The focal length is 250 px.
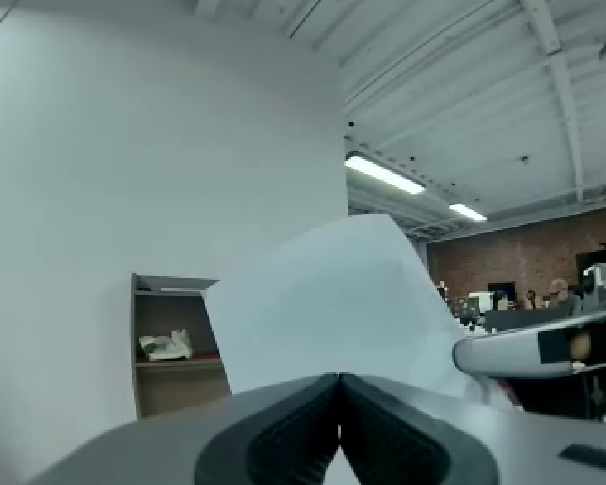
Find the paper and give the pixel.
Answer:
[333, 302]

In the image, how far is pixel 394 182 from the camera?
251.0 cm

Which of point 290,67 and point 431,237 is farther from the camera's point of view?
point 431,237

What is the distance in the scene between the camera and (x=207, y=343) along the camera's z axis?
0.880 m

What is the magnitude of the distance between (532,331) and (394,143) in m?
2.816

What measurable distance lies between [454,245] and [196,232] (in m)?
5.164

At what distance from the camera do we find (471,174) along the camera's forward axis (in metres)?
2.947

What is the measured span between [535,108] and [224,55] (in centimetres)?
262.7

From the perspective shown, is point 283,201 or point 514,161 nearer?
point 283,201

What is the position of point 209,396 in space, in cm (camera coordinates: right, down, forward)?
(-36.6, 57.1, 83.4)

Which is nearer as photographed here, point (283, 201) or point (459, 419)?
point (459, 419)

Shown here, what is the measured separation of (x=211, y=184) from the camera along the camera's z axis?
3.315ft

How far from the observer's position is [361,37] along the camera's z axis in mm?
1399

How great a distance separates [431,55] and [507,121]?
47.21 inches

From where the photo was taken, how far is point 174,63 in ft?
3.246

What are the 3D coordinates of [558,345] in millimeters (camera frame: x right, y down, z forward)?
(137, 56, 87)

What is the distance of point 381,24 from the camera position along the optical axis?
1277 mm

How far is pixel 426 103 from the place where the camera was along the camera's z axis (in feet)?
6.254
